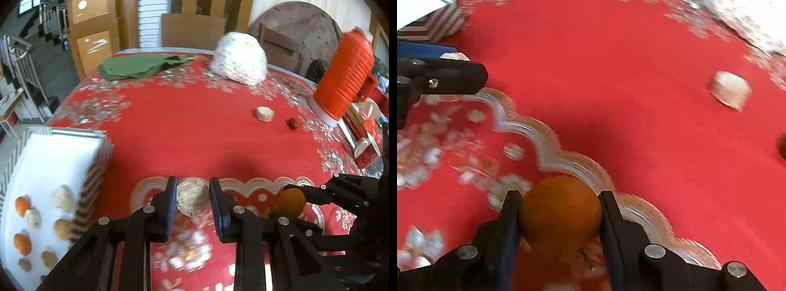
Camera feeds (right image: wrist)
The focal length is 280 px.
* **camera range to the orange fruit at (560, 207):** 10.1 centimetres
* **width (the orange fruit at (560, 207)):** 3.2 centimetres
